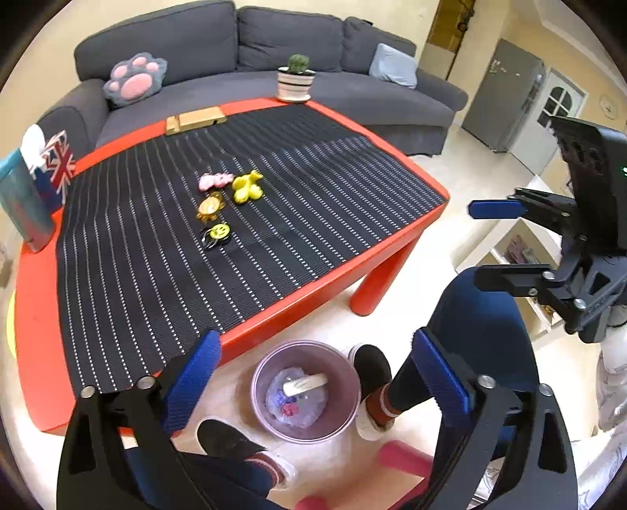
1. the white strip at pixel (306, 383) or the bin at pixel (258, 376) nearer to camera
bin
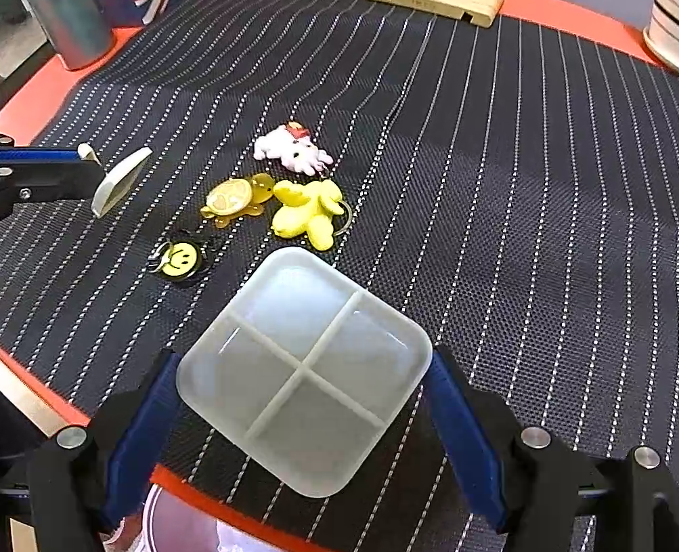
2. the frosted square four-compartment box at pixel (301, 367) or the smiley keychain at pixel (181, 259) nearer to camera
frosted square four-compartment box
